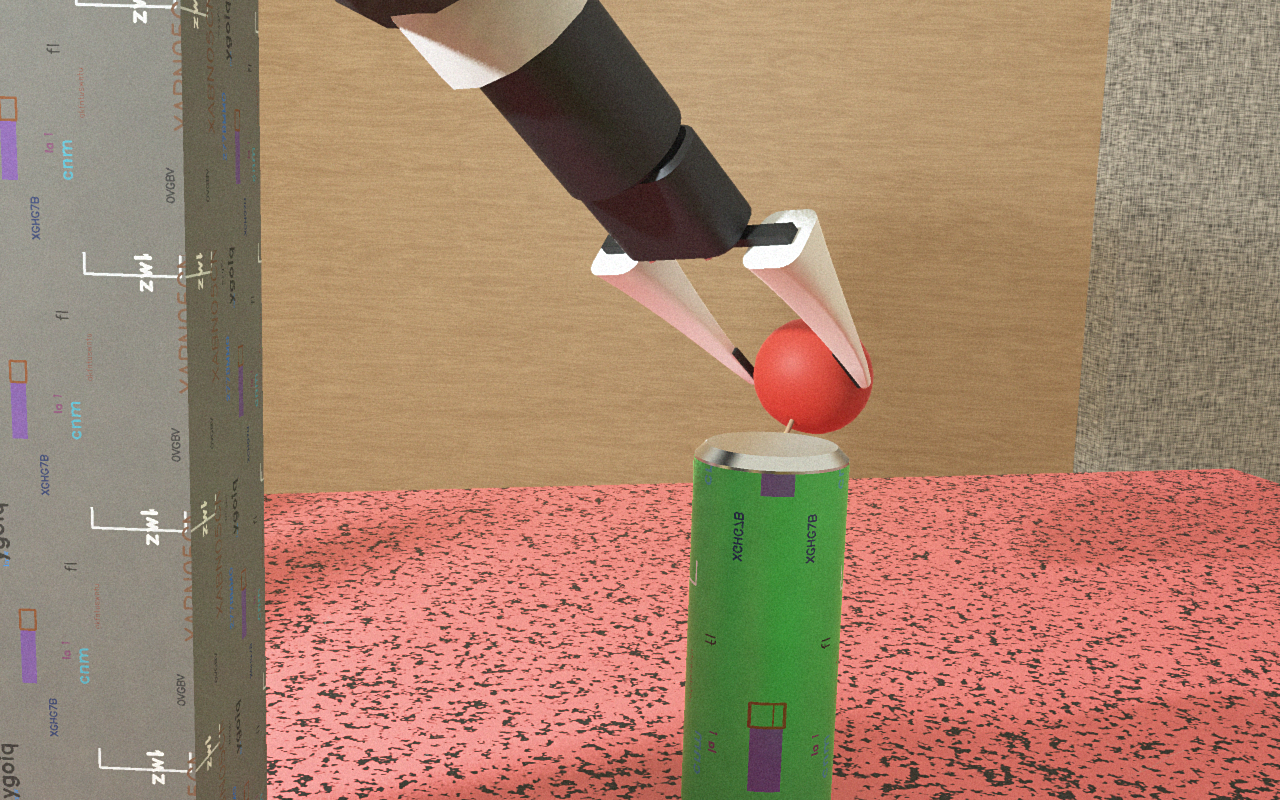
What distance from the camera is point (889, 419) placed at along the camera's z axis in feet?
9.518

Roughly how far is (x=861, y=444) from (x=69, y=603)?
2.669 metres

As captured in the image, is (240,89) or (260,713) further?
(260,713)

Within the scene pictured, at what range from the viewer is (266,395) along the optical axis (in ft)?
10.078

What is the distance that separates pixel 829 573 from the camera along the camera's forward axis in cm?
47.5

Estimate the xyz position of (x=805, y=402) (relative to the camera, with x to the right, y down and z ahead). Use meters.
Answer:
(0.080, 0.001, 0.691)

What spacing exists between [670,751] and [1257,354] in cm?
126.8

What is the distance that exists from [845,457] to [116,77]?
272 mm

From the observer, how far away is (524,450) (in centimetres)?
301.4

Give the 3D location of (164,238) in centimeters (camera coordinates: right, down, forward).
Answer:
(-10.0, -3.4, 29.8)

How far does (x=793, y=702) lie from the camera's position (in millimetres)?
475

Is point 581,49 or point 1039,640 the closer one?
point 581,49

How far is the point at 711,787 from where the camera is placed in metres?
0.485

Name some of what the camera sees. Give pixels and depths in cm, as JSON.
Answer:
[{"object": "can", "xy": [764, 617], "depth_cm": 46.9}]

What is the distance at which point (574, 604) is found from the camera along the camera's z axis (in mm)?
742

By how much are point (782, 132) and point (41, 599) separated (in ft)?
8.620

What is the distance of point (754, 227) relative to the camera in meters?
0.621

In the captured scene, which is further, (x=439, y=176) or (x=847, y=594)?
(x=439, y=176)
